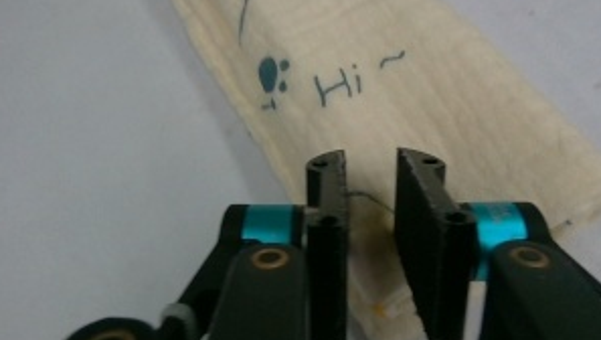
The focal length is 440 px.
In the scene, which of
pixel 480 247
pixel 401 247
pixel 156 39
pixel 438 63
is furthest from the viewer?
pixel 156 39

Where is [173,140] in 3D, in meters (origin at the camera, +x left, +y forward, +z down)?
(0.044, 0.155, -0.010)

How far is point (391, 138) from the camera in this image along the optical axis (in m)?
0.12

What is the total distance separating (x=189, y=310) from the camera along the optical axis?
0.06 metres

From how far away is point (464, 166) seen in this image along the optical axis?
0.11m

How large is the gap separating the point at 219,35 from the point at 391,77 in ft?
0.23

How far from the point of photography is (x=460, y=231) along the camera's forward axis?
2.79 inches

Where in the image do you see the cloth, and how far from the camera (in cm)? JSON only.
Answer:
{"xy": [383, 51], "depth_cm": 13.6}

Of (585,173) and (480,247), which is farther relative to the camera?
(585,173)

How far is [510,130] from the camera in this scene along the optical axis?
0.10 m

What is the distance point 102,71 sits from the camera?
175 millimetres

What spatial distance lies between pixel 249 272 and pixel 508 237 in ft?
0.15

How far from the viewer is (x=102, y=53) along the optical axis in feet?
0.59

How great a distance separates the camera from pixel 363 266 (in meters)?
0.10

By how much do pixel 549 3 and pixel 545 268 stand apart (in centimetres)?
12.2

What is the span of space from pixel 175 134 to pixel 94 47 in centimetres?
6.0

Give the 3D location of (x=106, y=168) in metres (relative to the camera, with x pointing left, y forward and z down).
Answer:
(0.067, 0.156, 0.000)

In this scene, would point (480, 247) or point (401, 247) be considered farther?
point (401, 247)
